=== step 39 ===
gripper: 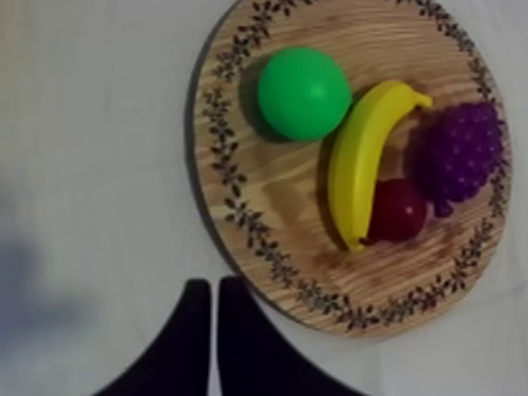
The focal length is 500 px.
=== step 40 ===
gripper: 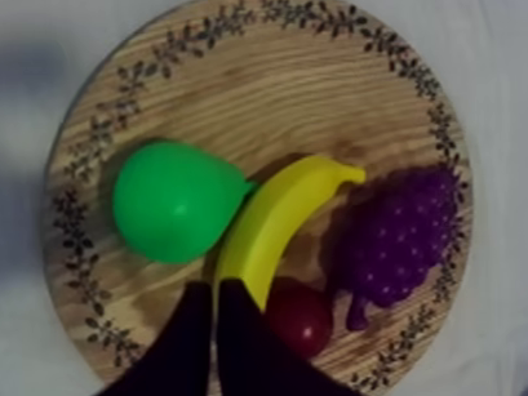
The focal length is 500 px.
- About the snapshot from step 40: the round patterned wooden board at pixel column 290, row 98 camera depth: 34.2 centimetres
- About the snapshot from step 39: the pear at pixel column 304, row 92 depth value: 34.4 centimetres
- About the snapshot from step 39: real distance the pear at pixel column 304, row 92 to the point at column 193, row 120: 8.3 centimetres
